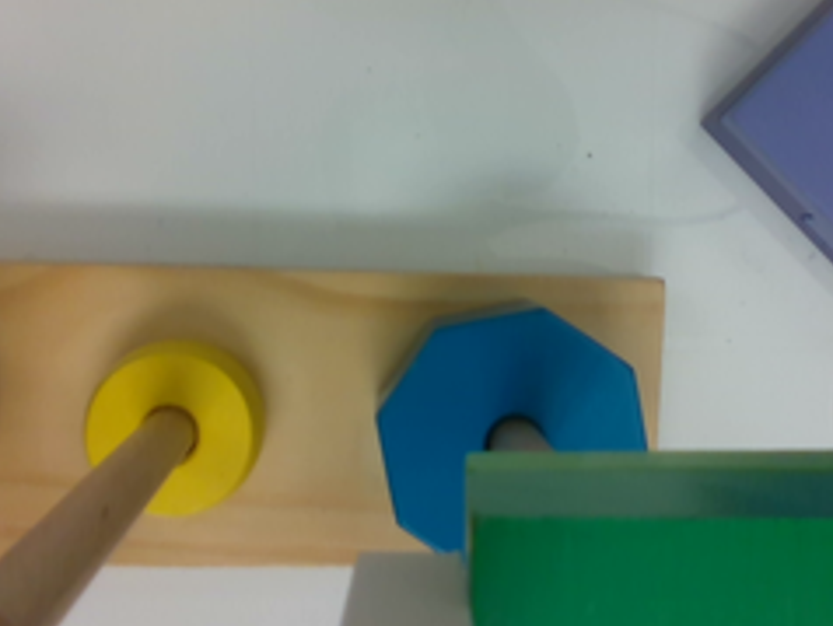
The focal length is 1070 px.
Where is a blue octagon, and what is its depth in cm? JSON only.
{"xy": [460, 424], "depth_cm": 28.1}
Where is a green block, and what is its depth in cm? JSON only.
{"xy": [722, 603], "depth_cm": 12.6}
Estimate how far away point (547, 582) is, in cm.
12.6
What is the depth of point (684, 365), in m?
0.333
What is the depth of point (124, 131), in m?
0.318
